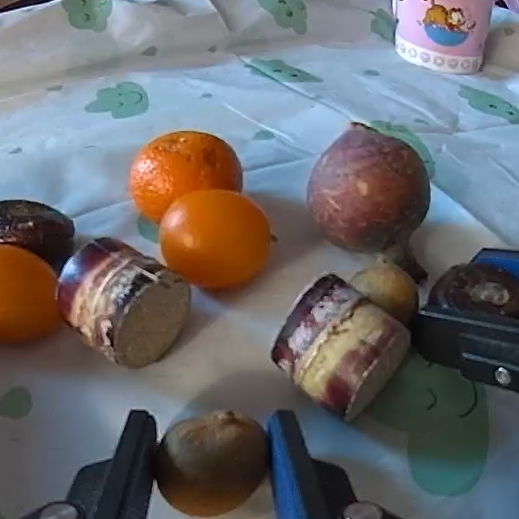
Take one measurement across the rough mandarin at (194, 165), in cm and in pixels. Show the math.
Actual span ≈ 4.5 cm
Edges: (129, 191), (233, 150)
Span in pixels = sqrt((233 - 129)^2 + (191 - 150)^2) = 112 px
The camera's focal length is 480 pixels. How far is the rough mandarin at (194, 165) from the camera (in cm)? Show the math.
Depth = focal length * actual span / span in pixels = 480 * 4.5 / 112 = 19.3 cm
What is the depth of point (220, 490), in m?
0.103
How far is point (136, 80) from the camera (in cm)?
33.0
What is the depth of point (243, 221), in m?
0.162
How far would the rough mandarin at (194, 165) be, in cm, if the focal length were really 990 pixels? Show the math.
Depth = focal length * actual span / span in pixels = 990 * 4.5 / 112 = 39.8 cm
